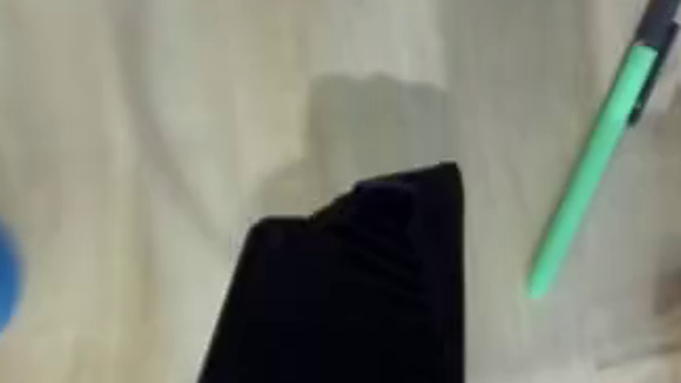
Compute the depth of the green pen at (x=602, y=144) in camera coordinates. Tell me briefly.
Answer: Maybe 296 millimeters.
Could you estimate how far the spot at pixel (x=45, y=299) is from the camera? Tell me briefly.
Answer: About 361 millimeters.
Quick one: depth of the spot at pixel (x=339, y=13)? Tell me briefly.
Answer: Its depth is about 309 millimeters.
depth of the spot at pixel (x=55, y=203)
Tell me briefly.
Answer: Somewhere near 349 millimeters.
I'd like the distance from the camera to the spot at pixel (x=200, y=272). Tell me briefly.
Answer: It's 346 millimeters away.
